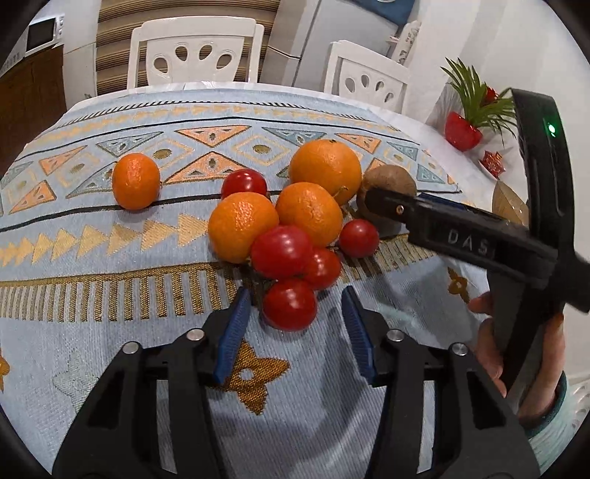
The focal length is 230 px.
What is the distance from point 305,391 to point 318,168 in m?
0.141

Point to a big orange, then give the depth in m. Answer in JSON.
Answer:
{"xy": [326, 168], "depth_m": 0.155}

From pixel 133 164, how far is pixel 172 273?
7.9 cm

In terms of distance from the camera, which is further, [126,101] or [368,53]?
[368,53]

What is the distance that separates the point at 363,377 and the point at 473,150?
3.099 ft

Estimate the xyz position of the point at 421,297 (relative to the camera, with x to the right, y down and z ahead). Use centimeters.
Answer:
(10.1, 4.8, 15.7)

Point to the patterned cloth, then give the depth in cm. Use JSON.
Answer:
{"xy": [110, 235], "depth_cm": 11.8}

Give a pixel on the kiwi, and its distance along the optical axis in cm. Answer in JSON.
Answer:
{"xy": [390, 179], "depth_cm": 16.2}

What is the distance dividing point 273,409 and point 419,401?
0.075 m

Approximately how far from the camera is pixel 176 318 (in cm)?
10.4

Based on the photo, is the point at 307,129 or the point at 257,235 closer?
the point at 257,235

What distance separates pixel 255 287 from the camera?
0.426 ft

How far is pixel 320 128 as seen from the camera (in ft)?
0.932

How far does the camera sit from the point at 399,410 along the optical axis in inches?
1.68

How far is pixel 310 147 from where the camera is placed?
0.525 feet

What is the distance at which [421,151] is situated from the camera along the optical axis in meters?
0.356

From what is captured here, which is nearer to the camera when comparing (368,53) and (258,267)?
(258,267)

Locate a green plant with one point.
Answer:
(472, 103)

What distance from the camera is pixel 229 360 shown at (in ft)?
0.246

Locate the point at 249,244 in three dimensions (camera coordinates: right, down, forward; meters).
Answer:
(-0.023, 0.004, 0.116)

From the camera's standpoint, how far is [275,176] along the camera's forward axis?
7.78 inches
